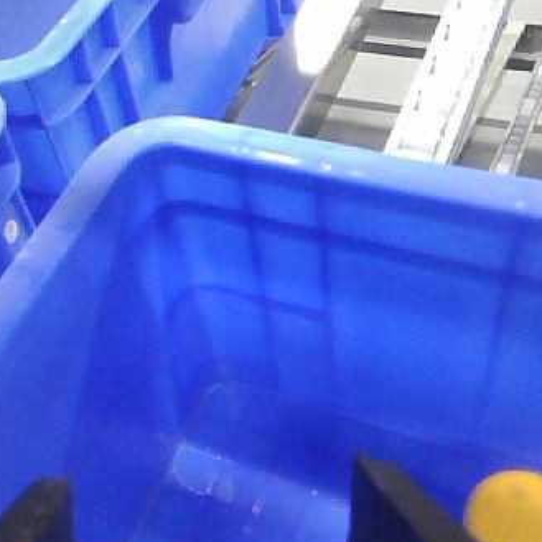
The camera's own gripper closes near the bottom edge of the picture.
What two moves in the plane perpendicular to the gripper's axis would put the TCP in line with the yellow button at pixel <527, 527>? Go 10.4 cm right and 8.5 cm down.
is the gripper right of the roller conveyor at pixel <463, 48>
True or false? false
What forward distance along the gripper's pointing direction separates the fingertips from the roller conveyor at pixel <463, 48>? 41.4 cm.
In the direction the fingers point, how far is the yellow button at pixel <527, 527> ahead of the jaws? 11.8 cm in the pointing direction.
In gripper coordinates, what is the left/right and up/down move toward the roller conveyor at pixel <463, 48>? It's 16.1 cm right and 4.7 cm up.
